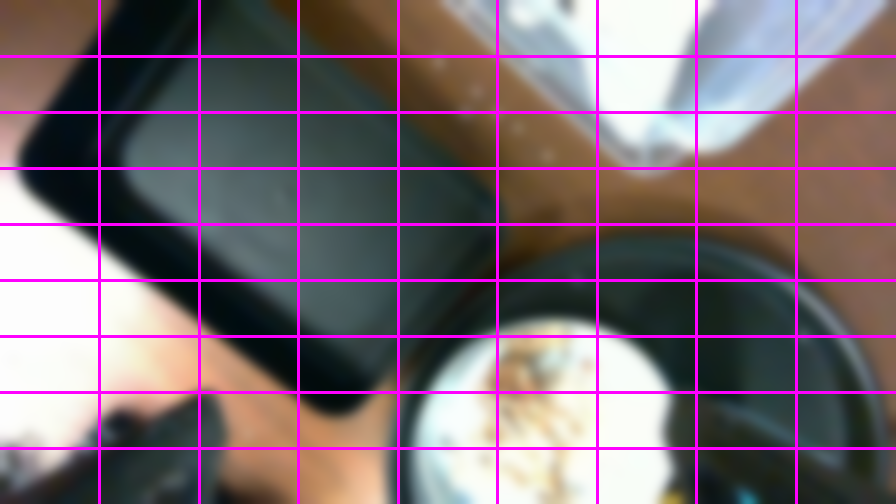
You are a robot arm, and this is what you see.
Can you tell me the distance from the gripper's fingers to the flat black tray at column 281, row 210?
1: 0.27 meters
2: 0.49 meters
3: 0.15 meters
1
